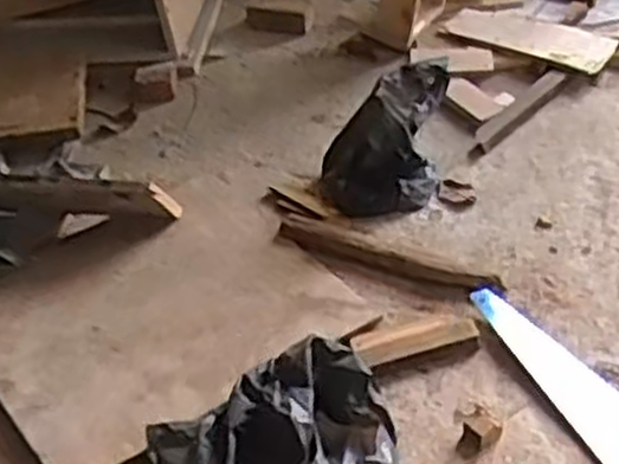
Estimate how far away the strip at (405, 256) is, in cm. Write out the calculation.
Edge pixels: (280, 224), (502, 290)
Real size ≈ 28.3 cm
Apparent size = √((502 − 280)² + (290 − 224)²) = 232 px
Focal length ≈ 920 px
Depth = focal length × real size / apparent size = 920 × 28.3 / 232 = 112.2 cm
